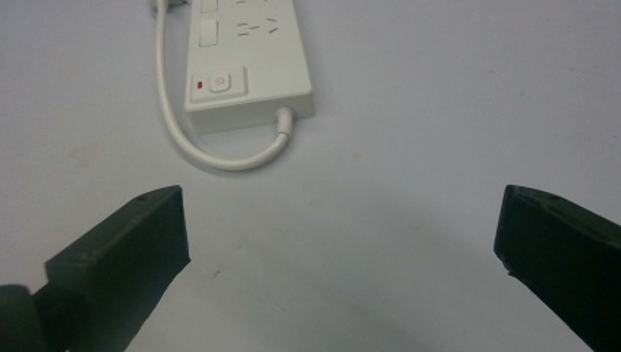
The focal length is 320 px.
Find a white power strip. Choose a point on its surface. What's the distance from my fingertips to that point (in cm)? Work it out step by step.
Where the fingertips would meet: at (335, 194), depth ≈ 11.2 cm
White power strip: at (249, 66), depth ≈ 22.4 cm
Ahead = object depth - fingertip depth = 22.4 - 11.2 = 11.2 cm
Right of the fingertips ≈ -5.1 cm
Down from the fingertips ≈ -8.3 cm
Total distance = √(ahead² + right² + down²) = √(11.2² + (-5.1)² + (-8.3)²) = 14.8 cm
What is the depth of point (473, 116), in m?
0.222
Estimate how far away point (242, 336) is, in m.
0.157
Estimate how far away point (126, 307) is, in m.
0.067
